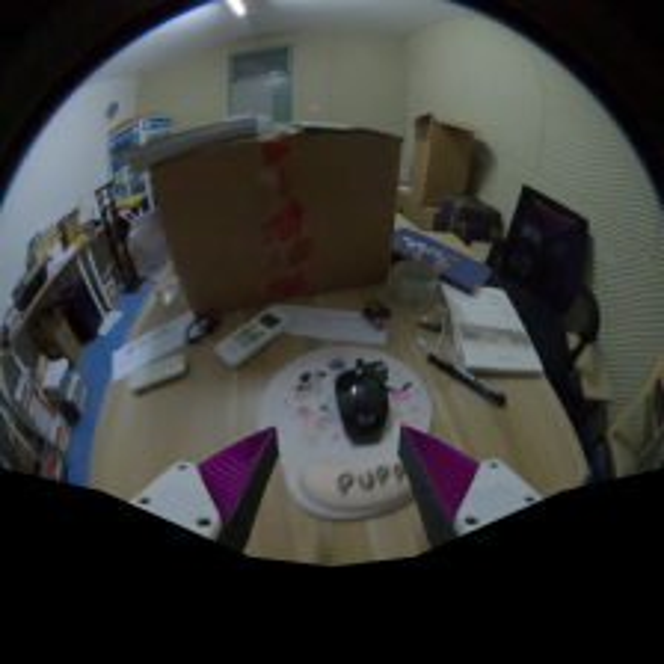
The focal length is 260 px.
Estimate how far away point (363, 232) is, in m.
0.454
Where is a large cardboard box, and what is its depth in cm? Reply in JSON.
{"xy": [443, 149], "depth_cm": 148.7}
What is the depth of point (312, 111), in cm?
242.8
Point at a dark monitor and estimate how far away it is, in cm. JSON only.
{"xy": [543, 247], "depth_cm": 86.4}
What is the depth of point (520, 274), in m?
1.037
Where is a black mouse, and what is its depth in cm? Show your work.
Pixel: (363, 401)
Opposite edges: (339, 406), (386, 406)
Size in the image = 386 - 339 = 47 px
True size ≈ 5.6 cm
Distance = focal length × true size / size in the image = 260 × 5.6 / 47 = 31.0 cm
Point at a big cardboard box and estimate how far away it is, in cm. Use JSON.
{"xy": [268, 217], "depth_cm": 38.1}
